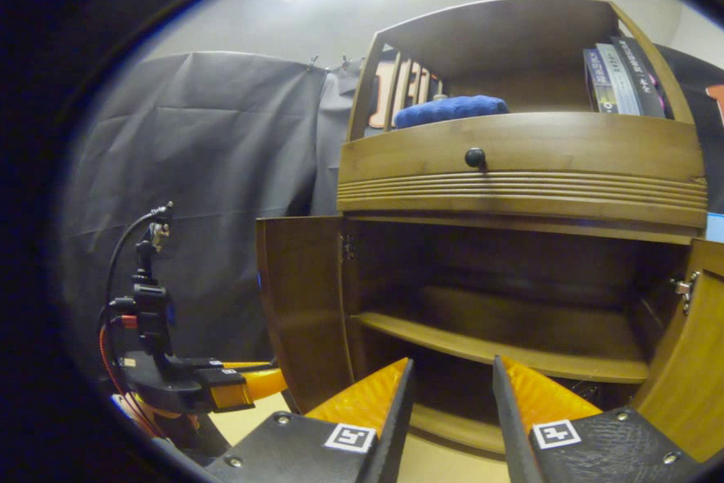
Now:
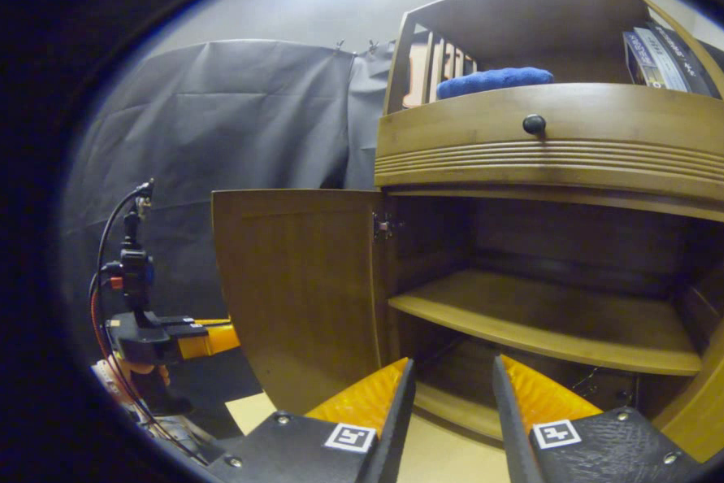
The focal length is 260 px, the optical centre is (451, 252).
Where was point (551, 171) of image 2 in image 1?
[490, 201]
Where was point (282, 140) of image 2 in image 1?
[254, 159]
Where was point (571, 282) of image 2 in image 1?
[528, 296]
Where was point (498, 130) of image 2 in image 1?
[445, 162]
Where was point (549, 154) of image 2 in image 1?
[489, 185]
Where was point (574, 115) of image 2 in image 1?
[514, 146]
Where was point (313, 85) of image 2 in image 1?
[284, 103]
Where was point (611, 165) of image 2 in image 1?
[546, 194]
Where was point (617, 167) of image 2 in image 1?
[551, 195]
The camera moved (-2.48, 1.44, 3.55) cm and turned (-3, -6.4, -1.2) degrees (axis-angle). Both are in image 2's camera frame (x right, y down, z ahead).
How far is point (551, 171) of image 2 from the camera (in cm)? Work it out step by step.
In image 1: (490, 201)
Lens distortion: too large to triangulate
Depth ≈ 24.2 cm
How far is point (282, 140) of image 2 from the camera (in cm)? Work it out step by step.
In image 1: (254, 159)
Lens distortion: too large to triangulate
Depth ≈ 64.5 cm
